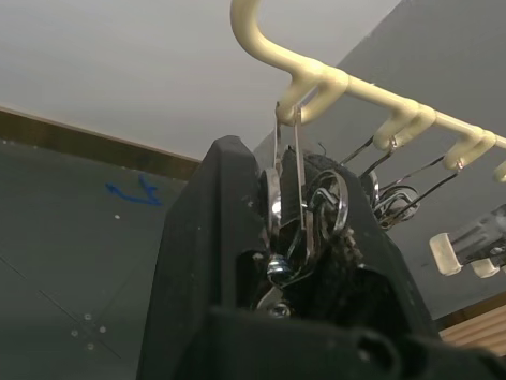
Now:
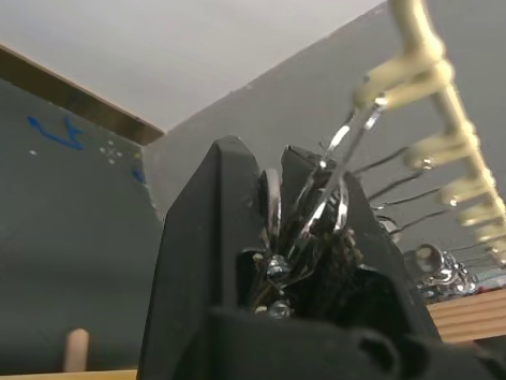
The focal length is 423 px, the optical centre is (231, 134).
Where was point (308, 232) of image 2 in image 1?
on the gripper
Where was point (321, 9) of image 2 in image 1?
[355, 14]
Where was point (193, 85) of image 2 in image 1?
[250, 120]
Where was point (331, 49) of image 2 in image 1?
[377, 50]
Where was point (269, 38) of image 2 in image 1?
[311, 56]
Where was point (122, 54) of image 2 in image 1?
[176, 107]
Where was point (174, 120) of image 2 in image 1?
hidden
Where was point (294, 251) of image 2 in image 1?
on the gripper
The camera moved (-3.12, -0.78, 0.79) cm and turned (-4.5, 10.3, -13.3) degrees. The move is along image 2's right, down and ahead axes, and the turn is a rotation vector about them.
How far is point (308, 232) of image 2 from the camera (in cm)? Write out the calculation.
Match in image 1: it moves with the camera, so can't triangulate
Depth by eye ≈ 7.2 cm
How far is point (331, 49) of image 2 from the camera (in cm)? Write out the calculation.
Match in image 1: (377, 50)
Lens distortion: small
Without the rotation = (377, 50) rotated by (4.5, -10.3, 13.3) degrees = (317, 46)
Parallax in x = 317 − 331 = -14 px
Pixels from centre = 317 − 231 = 86 px
Depth = (focal length × move right − pixels from centre × move ahead) / parallax = (423 × (-3.12) − 86 × 0.79) / (-14) = (-1319.76 − 67.94) / (-14) = -1387.7 / (-14) = 99.1 cm
